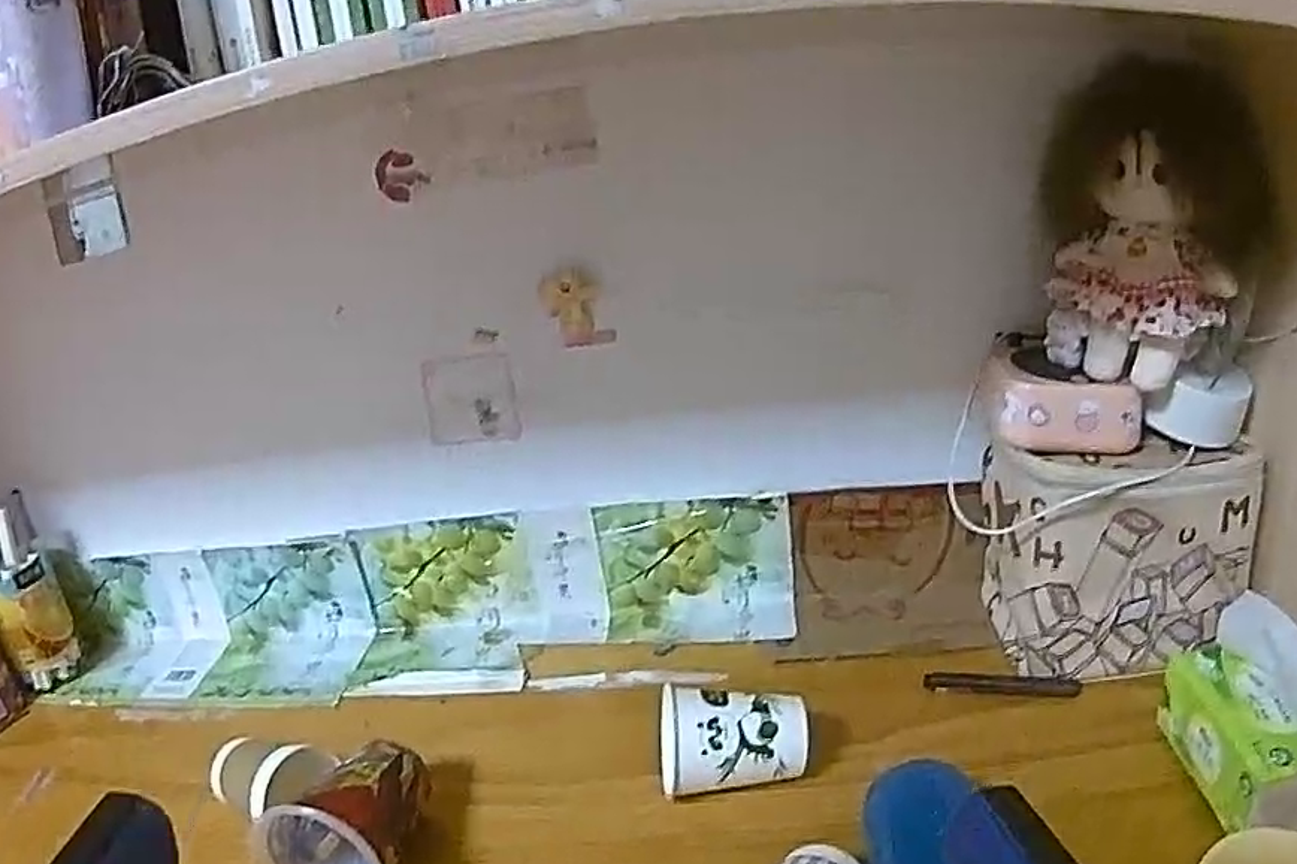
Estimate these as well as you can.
Which of these is closer to the viewer: the panda-print cup at [719, 740] or the blue cup at [910, 807]? Answer in a sentence.
Answer:
From the camera's viewpoint, the closer of the panda-print cup at [719, 740] and the blue cup at [910, 807] is the blue cup.
Estimate the distance that separates the doll at [1151, 180] and the panda-print cup at [719, 740]. Answer in a sentence.
Answer:
The Euclidean distance from the doll at [1151, 180] to the panda-print cup at [719, 740] measures 45.0 centimeters.
the panda-print cup at [719, 740] how wide
Answer in a sentence.
Answer:
The span of the panda-print cup at [719, 740] from edge to edge is 6.0 centimeters.
